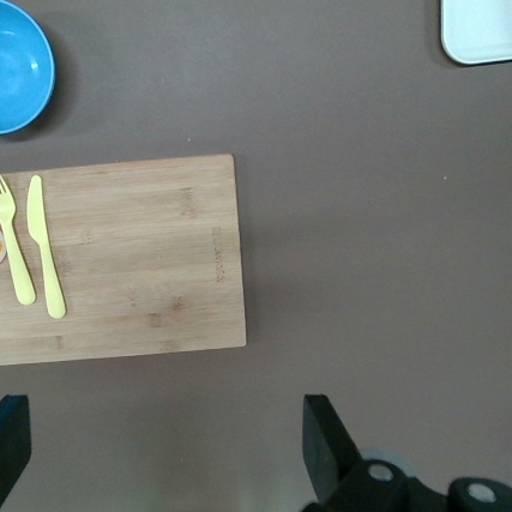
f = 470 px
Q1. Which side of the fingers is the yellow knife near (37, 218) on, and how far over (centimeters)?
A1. left 17.7 cm

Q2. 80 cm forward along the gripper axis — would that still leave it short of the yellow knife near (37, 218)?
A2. no

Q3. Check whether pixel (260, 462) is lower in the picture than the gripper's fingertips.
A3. yes

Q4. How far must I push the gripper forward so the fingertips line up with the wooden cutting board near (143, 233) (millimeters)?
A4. 389 mm

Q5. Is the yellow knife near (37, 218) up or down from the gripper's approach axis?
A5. up

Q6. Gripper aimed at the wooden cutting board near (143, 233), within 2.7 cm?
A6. no

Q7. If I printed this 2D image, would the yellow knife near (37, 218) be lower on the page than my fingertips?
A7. no

